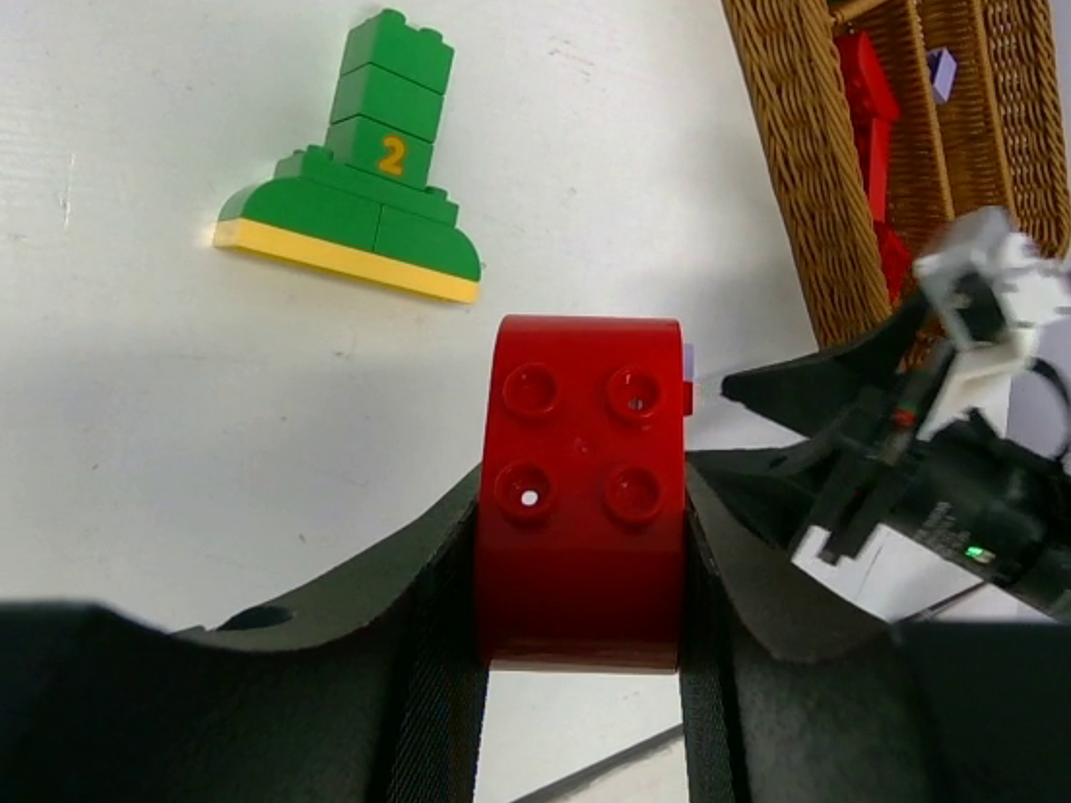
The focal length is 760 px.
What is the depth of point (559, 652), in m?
0.112
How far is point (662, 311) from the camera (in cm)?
42.6
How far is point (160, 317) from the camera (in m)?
0.267
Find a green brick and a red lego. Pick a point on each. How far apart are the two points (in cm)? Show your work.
Green brick: at (381, 41), depth ≈ 27.6 cm
Red lego: at (579, 536), depth ≈ 11.0 cm
Gap in the image plane ≈ 16.8 cm
Depth gap = 27.6 - 11.0 = 16.6 cm
Distance = √(gap in the image plane² + depth gap²) = √(16.8² + 16.6²) = 23.6 cm
